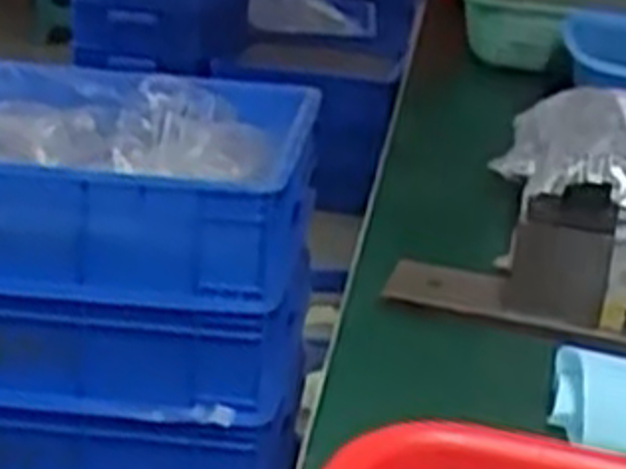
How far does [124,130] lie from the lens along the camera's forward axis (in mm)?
1264

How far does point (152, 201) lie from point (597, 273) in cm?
43.0

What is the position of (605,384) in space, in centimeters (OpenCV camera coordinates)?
(14.8, 7.6, 70.2)

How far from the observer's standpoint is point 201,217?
1114mm

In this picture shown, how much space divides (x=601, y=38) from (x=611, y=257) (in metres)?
0.53

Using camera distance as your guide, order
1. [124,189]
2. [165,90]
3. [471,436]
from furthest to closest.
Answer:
[165,90] > [124,189] > [471,436]

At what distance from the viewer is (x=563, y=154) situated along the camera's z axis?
2.920 ft

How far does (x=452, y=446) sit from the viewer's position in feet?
1.80

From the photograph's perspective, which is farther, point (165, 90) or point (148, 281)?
point (165, 90)

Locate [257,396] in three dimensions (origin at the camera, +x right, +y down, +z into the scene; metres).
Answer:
(-0.046, 0.134, 1.160)

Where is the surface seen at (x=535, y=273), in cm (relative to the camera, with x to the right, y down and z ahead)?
(13.4, 2.3, 83.5)

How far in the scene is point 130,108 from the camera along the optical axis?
50.00 inches

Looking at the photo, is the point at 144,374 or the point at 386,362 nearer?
the point at 386,362

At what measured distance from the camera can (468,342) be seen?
815 millimetres

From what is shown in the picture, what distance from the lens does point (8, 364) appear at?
1172 mm

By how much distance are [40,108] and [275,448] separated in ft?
1.25

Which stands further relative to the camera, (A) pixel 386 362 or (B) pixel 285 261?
(B) pixel 285 261

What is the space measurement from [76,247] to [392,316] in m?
0.39

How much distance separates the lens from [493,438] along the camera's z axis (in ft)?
1.80

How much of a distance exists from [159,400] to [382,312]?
380mm

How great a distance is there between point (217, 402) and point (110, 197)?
0.627 ft

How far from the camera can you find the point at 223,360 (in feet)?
3.77

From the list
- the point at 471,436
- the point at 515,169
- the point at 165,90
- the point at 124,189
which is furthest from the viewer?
the point at 165,90
